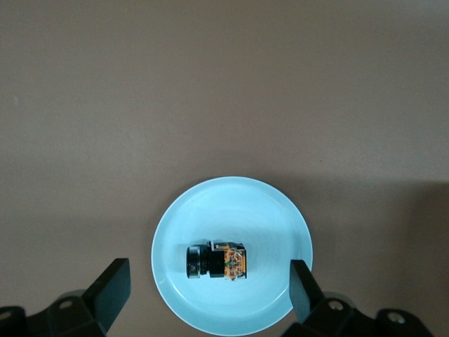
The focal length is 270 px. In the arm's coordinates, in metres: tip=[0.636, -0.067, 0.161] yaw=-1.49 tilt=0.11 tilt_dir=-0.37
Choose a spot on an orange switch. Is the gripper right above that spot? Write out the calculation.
Orange switch: at (218, 261)
Spot straight below the gripper: (211, 225)
Error right in the picture: about 0.007 m
Error up in the picture: about -0.036 m
Picture right, in the arm's axes = (cos(yaw), sin(yaw)) = (cos(-1.49), sin(-1.49)) = (0.081, -0.997)
Picture up, in the arm's axes = (-sin(yaw), cos(yaw)) = (0.997, 0.081)
Move = error right * picture right + error up * picture up = 0.007 * (0.081, -0.997) + (-0.036) * (0.997, 0.081) = (-0.035, -0.010) m
Target = tip + move = (0.636, -0.067) + (-0.035, -0.010) = (0.601, -0.077) m
Length of the move = sqrt((-0.035)^2 + (-0.010)^2) = 0.036 m
Lined up (within 0.02 m)? 0.036 >= 0.02, so no
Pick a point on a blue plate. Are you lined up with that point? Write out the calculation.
Blue plate: at (231, 208)
Spot straight below the gripper: (211, 225)
Error right in the picture: about 0.024 m
Error up in the picture: about 0.020 m
Picture right, in the arm's axes = (cos(yaw), sin(yaw)) = (cos(-1.49), sin(-1.49)) = (0.081, -0.997)
Picture up, in the arm's axes = (-sin(yaw), cos(yaw)) = (0.997, 0.081)
Move = error right * picture right + error up * picture up = 0.024 * (0.081, -0.997) + 0.020 * (0.997, 0.081) = (0.022, -0.022) m
Target = tip + move = (0.636, -0.067) + (0.022, -0.022) = (0.658, -0.089) m
Length of the move = sqrt(0.022^2 + (-0.022)^2) = 0.031 m
Lined up (within 0.02 m)? 0.031 >= 0.02, so no
